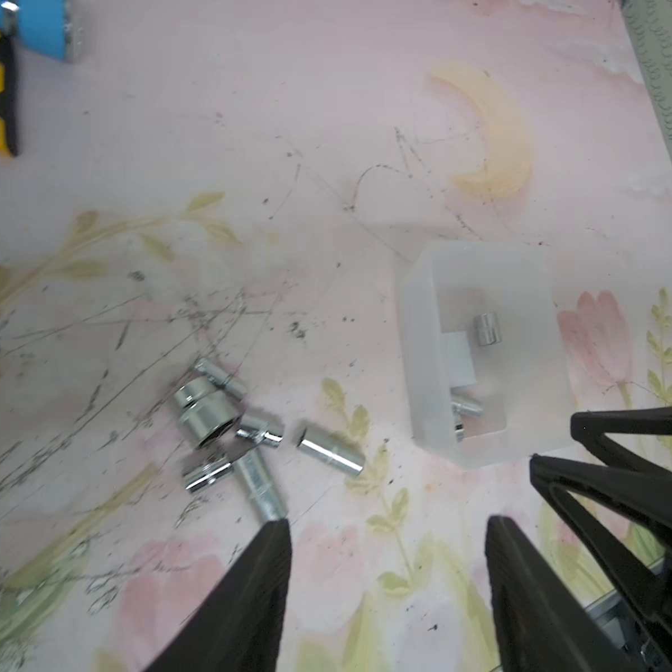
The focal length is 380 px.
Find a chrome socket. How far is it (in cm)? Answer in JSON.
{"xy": [318, 444], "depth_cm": 26.0}
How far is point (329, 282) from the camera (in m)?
0.303
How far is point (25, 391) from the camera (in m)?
0.217
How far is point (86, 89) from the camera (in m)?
0.265
